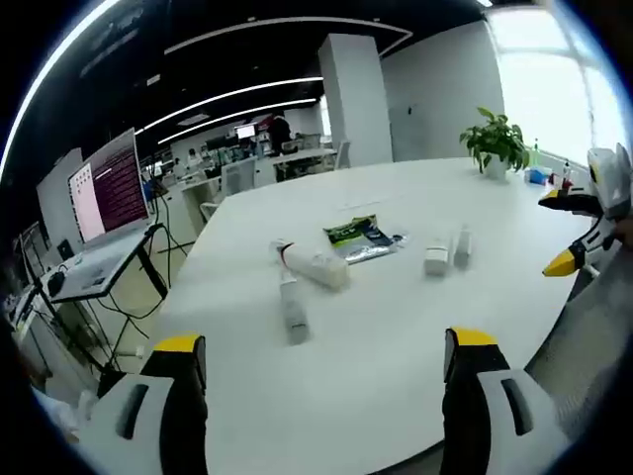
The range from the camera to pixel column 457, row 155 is 233.3 cm.
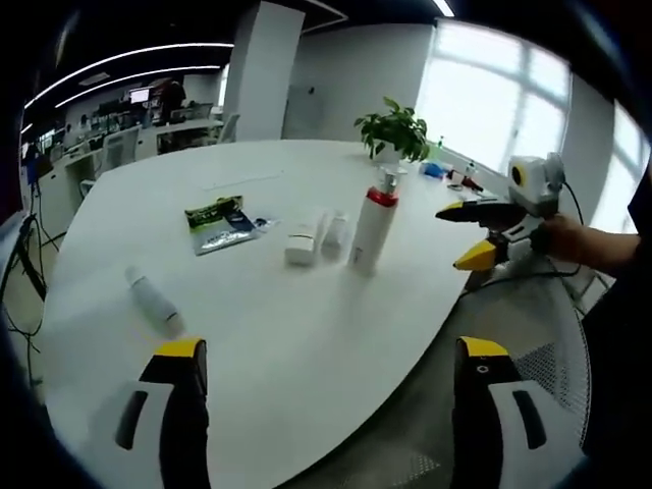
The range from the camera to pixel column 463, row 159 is 191.7 cm.
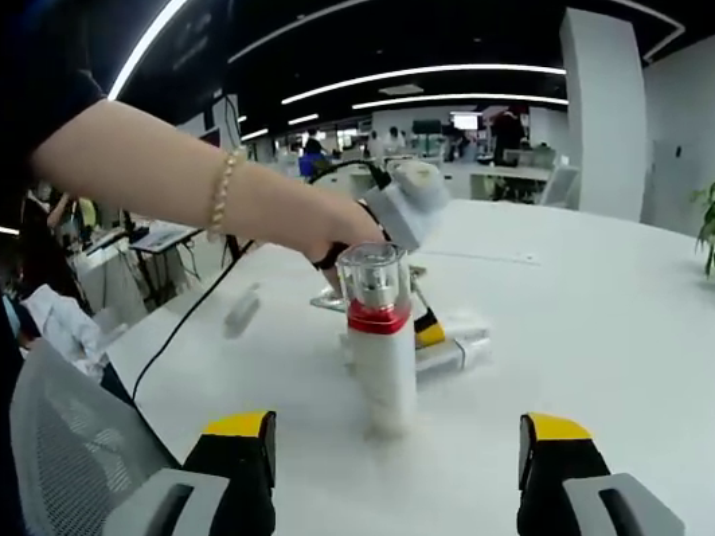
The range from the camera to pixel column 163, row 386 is 30.7 cm.
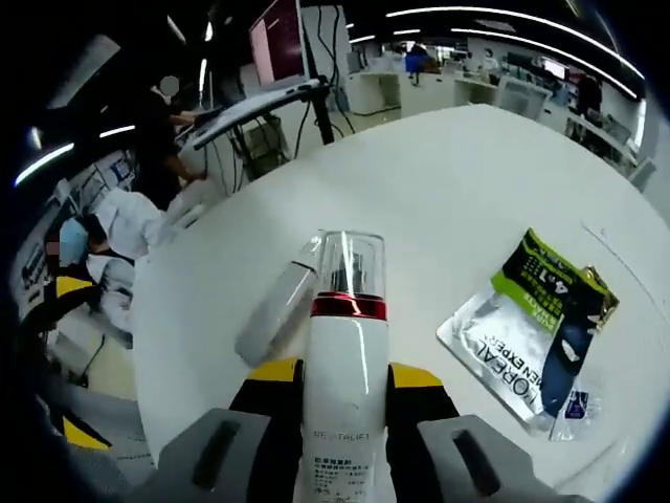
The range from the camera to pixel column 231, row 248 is 24.9 cm.
